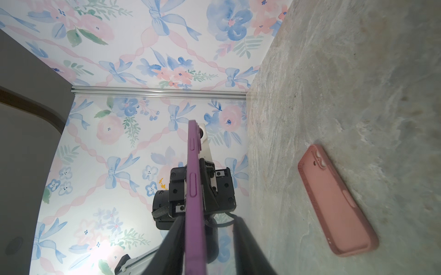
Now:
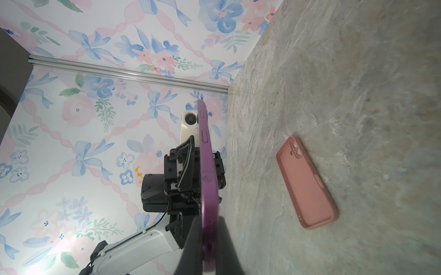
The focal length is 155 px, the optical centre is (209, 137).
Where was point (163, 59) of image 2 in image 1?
[179, 74]
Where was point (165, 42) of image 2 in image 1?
[179, 58]
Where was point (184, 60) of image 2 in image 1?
[199, 72]
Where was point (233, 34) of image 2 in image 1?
[245, 40]
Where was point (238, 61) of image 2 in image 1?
[253, 65]
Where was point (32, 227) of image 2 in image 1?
[74, 235]
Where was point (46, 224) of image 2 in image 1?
[86, 233]
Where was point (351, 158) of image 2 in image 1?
[389, 172]
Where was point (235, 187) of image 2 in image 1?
[258, 198]
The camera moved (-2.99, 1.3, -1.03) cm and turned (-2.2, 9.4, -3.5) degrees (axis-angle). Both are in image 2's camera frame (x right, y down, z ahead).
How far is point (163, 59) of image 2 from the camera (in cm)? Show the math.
In image 1: (179, 74)
Lens distortion: small
Corrected for the turn = (179, 74) rotated by (2.2, -9.4, 3.5) degrees = (155, 61)
Shift in x = 155 - 163 = -8 px, too small to triangulate
Depth ≈ 69.2 cm
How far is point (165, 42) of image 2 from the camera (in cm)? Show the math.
In image 1: (179, 58)
Lens distortion: small, but non-square pixels can throw off triangulation
Depth ≈ 60.2 cm
